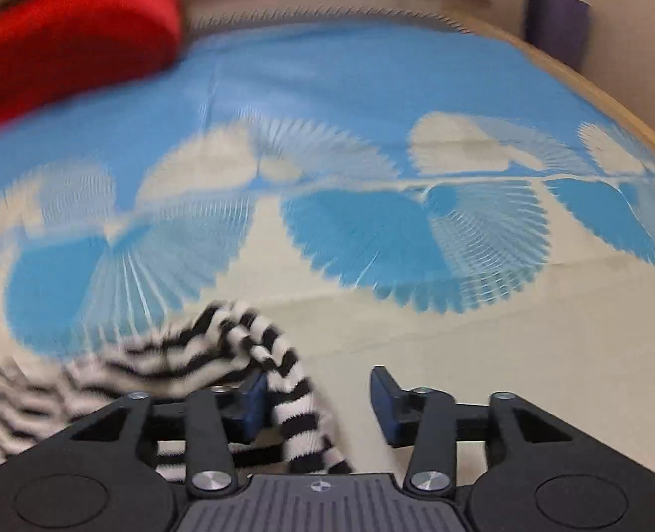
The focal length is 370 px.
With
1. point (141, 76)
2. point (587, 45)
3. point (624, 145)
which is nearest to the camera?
point (624, 145)

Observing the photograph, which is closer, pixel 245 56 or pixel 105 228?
pixel 105 228

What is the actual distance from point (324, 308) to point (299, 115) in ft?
0.93

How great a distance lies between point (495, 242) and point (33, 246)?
453mm

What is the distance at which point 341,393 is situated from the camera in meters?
0.21

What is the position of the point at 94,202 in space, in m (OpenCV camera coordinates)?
(-0.250, -0.072, 0.334)

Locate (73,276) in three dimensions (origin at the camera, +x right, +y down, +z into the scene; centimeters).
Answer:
(-22.6, 0.6, 27.1)

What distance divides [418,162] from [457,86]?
0.26 meters

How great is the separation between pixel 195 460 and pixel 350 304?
198mm

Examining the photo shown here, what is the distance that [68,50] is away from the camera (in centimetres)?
48.7

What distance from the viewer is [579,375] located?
0.694ft

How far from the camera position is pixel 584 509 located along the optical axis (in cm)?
3.9

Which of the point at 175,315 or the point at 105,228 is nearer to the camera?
the point at 175,315

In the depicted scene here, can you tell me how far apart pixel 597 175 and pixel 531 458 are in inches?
18.52

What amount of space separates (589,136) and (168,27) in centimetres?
78.0

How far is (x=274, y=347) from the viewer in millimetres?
154

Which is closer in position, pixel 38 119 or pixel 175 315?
pixel 175 315

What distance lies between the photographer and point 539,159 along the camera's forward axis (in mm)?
383

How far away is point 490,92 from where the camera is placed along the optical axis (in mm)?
509

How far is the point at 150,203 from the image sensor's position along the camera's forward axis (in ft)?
1.07

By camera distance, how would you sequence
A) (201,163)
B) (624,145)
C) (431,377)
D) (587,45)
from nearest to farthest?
(431,377)
(201,163)
(624,145)
(587,45)

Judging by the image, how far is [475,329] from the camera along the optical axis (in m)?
0.24

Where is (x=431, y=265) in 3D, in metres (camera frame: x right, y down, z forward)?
(0.080, -0.001, 0.275)
